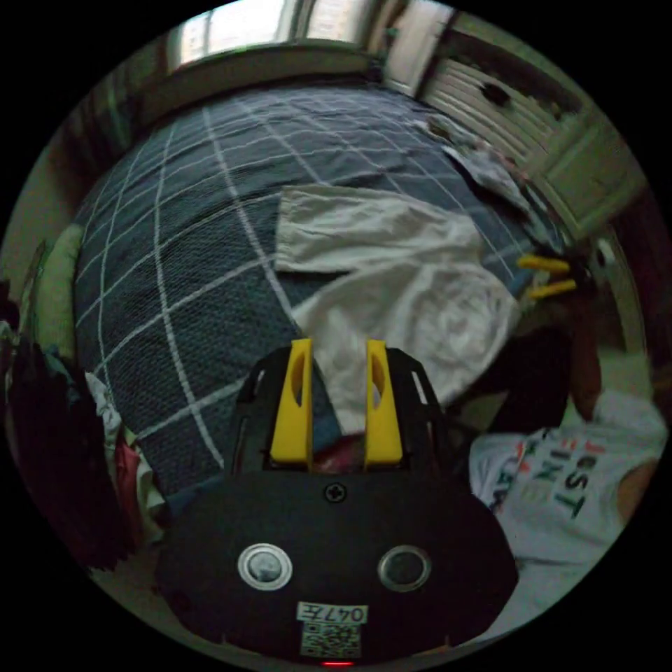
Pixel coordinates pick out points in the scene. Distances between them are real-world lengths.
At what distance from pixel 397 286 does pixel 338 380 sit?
18.4 centimetres

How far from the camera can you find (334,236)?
35.2 cm

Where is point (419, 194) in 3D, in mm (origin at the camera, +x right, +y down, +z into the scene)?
(232, -421, 447)

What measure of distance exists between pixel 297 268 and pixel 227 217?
0.698ft

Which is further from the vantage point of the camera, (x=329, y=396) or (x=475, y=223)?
(x=475, y=223)

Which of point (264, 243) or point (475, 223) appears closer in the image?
point (264, 243)

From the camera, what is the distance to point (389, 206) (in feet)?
1.30

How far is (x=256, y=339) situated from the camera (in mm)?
285

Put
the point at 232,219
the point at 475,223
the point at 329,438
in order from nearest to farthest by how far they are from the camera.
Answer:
the point at 329,438 < the point at 232,219 < the point at 475,223

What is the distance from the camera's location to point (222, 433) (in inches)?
9.65

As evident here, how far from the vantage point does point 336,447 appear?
0.875 feet

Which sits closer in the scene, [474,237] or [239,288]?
[239,288]

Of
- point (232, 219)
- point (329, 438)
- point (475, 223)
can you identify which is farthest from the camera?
point (475, 223)

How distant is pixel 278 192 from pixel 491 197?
0.80 m

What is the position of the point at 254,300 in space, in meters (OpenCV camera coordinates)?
(-0.135, -0.066, 0.297)

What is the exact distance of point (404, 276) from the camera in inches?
12.77

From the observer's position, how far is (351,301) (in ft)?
0.99

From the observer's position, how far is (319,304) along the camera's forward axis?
11.22 inches

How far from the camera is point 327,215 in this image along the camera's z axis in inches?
14.34

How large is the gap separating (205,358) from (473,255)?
58.7 centimetres

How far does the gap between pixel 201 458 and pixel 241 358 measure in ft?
0.58

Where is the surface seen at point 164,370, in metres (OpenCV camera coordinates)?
(-0.291, 0.048, 0.251)

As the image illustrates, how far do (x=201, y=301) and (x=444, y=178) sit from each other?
0.83 meters
